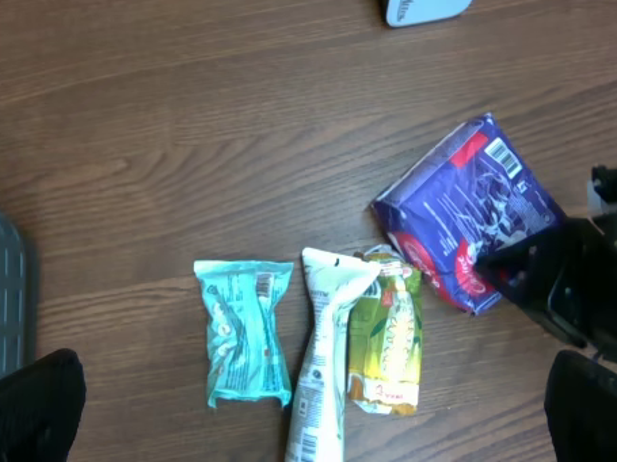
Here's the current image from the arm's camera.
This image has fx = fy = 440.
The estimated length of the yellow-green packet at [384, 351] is 0.137 metres.
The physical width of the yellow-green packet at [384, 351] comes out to 0.059 metres.
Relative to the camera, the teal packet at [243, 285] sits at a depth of 0.380 metres.
